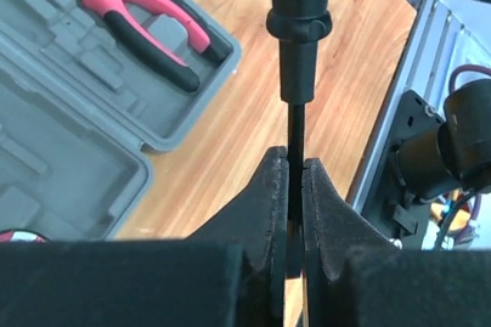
[request] The grey case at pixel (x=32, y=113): left or right of the hand?
[reply] left
[request] how far ahead of the gripper tips is the grey case along its axis
[reply] 9.4 cm
